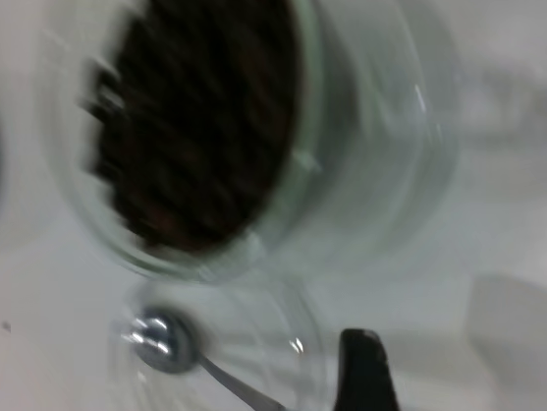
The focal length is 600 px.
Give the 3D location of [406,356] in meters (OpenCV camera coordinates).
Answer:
(0.044, 0.050, 0.202)

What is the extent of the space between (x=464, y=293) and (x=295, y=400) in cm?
7.7

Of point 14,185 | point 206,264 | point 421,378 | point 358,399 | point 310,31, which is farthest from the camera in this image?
point 14,185

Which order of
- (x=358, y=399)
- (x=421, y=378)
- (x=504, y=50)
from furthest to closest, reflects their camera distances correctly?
1. (x=421, y=378)
2. (x=504, y=50)
3. (x=358, y=399)

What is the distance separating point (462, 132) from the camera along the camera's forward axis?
187 millimetres

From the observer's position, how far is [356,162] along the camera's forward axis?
0.673 feet

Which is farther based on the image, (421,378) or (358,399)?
(421,378)

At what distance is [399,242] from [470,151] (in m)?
0.037

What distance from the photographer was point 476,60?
0.183 meters

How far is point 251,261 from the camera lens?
230mm

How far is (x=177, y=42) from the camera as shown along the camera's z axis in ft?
0.509

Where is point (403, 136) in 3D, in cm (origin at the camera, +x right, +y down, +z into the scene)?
(4.2, -2.2, 19.5)

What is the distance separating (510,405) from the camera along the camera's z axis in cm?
18.6

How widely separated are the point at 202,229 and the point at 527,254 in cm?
9.8

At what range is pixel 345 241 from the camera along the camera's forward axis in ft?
0.692

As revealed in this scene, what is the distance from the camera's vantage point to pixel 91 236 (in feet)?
0.907

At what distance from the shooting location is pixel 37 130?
0.964 feet

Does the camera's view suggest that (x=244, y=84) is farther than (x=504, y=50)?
No

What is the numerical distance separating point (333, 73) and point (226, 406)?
0.136 meters

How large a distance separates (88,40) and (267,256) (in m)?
0.133

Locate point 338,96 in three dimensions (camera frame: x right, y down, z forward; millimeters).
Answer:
(22, -38, 208)

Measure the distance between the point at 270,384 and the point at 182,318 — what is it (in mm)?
47

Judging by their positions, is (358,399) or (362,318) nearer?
(358,399)
